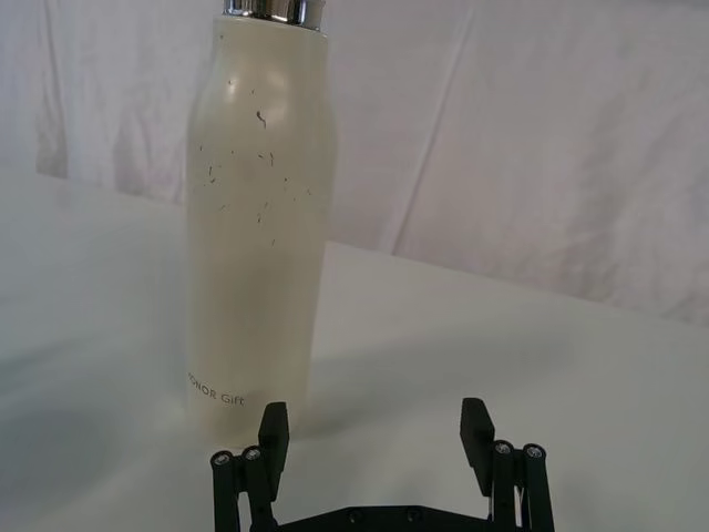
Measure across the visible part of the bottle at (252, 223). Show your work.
Real size ≈ 6.3 cm
Endpoints: (187, 223), (327, 223)
Apparent size = 327 - 187 = 140 px
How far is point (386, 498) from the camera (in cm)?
22.1
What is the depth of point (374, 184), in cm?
55.4
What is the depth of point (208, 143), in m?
0.175
